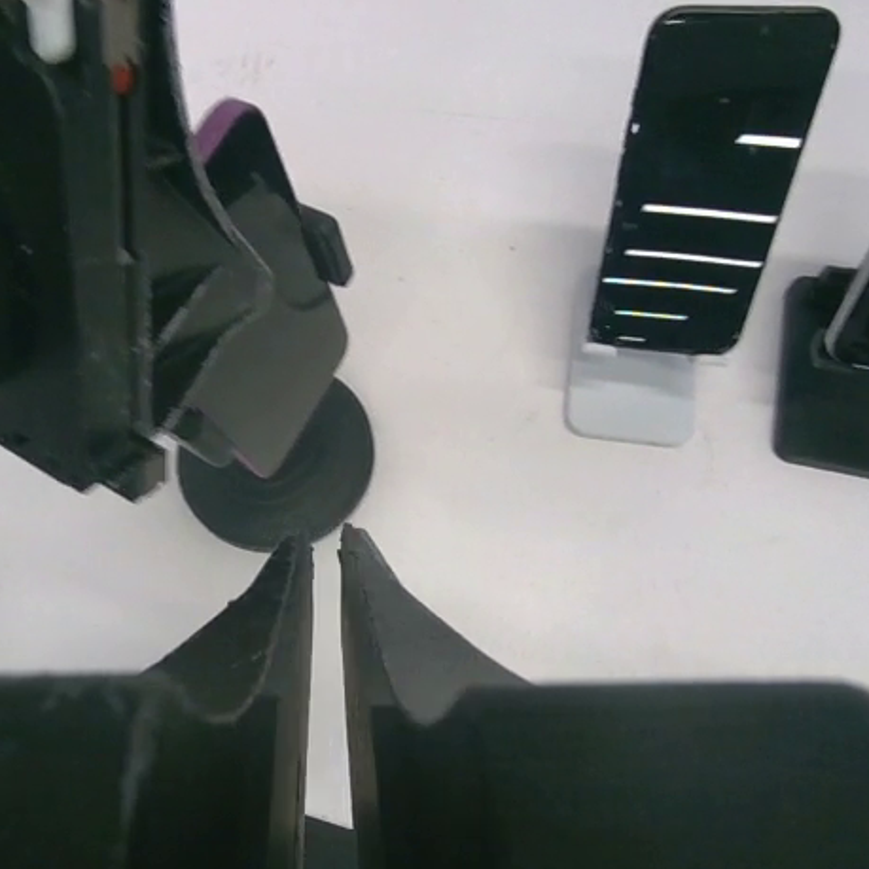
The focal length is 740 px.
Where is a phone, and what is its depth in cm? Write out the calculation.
Pixel: (731, 82)
Edge pixels: (624, 156), (786, 193)
Size in the image = √((786 − 624)² + (193 − 156)²) = 166 px
Actual size ≈ 7.0 cm
Distance from the camera = focal length × actual size ÷ size in the image = 740 × 7.0 ÷ 166 = 31.2 cm
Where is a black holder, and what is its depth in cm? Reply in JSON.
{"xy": [849, 421], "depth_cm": 38.3}
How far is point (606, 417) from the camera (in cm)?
40.2
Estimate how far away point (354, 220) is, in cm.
48.0
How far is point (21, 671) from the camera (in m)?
0.392
